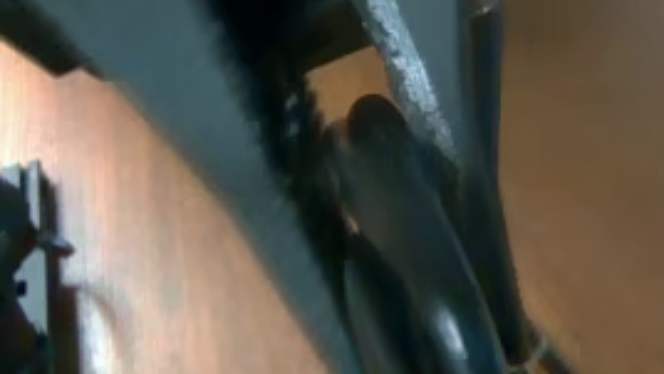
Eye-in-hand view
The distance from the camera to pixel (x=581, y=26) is 810 millimeters.
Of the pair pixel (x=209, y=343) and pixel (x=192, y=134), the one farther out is pixel (x=209, y=343).
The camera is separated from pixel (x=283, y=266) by 115 millimeters.
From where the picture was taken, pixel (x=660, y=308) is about 535 millimeters away.
